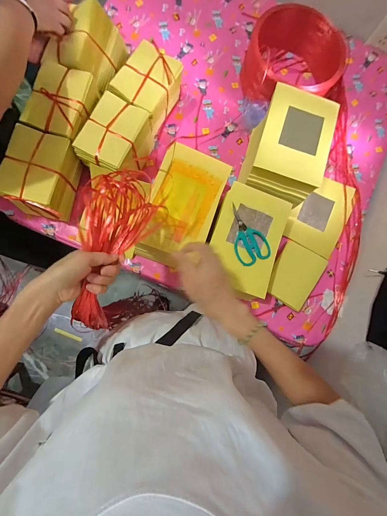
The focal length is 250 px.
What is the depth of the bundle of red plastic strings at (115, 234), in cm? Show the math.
Endpoints: (139, 172), (72, 321)
True span: about 27.3 cm
Span in pixels = sqrt((139 - 72)^2 + (321 - 172)^2) = 163 px
Distance from the camera = focal length * true span / span in pixels = 250 * 27.3 / 163 = 41.9 cm
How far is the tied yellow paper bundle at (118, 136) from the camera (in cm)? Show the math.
Endpoints: (126, 102), (89, 167)
True span: about 19.2 cm
Span in pixels = sqrt((126 - 89)^2 + (167 - 102)^2) = 75 px
Distance from the camera = focal length * true span / span in pixels = 250 * 19.2 / 75 = 64.0 cm
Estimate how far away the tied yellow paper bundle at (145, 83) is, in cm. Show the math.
Endpoints: (143, 40), (154, 137)
True span: about 26.3 cm
Span in pixels = sqrt((154 - 143)^2 + (137 - 40)^2) = 98 px
Distance from the camera = focal length * true span / span in pixels = 250 * 26.3 / 98 = 67.1 cm
